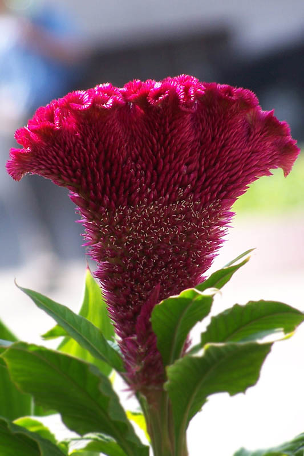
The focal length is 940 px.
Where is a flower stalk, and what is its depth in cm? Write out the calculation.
Location: (152, 197)
Endpoints: (155, 454), (158, 83)
Size in the image = √((158 - 155)² + (454 - 83)²) = 371 px
True size ≈ 15.7 cm
Depth = focal length × true size / size in the image = 940 × 15.7 / 371 = 39.8 cm
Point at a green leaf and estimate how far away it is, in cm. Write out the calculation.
Location: (78, 330)
Endpoints: (18, 286), (123, 366)
Size in the image = √((123 - 18)² + (366 - 286)²) = 132 px
True size ≈ 5.9 cm
Depth = focal length × true size / size in the image = 940 × 5.9 / 132 = 42.0 cm
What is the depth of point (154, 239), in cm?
40.3
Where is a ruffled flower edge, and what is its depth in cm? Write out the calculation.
Location: (145, 102)
Endpoints: (15, 134), (284, 122)
Size in the image = √((284 - 15)² + (134 - 122)²) = 269 px
True size ≈ 11.2 cm
Depth = focal length × true size / size in the image = 940 × 11.2 / 269 = 39.1 cm
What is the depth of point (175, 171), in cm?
39.4
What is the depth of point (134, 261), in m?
0.41
